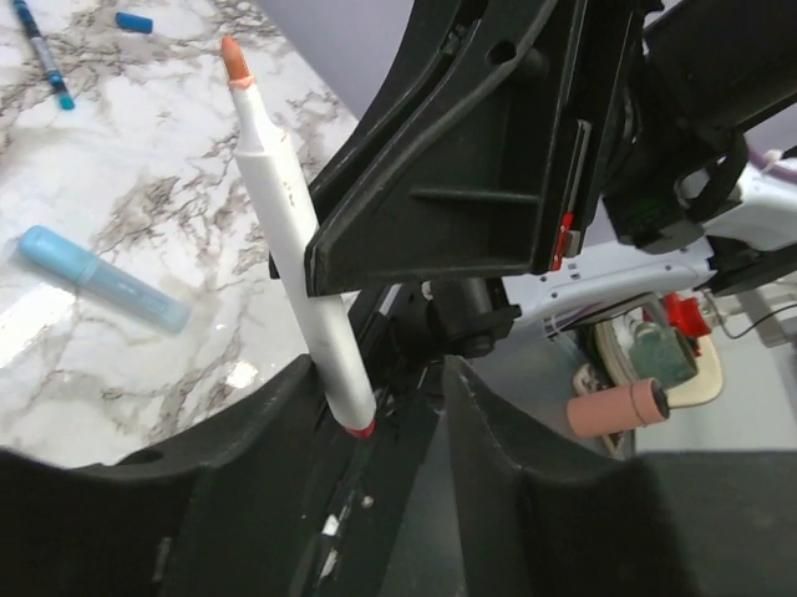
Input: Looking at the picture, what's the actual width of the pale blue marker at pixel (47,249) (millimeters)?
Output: Around 24 mm
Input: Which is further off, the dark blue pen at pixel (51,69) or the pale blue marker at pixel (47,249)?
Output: The dark blue pen
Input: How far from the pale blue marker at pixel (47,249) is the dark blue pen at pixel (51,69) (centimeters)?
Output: Around 16.6 cm
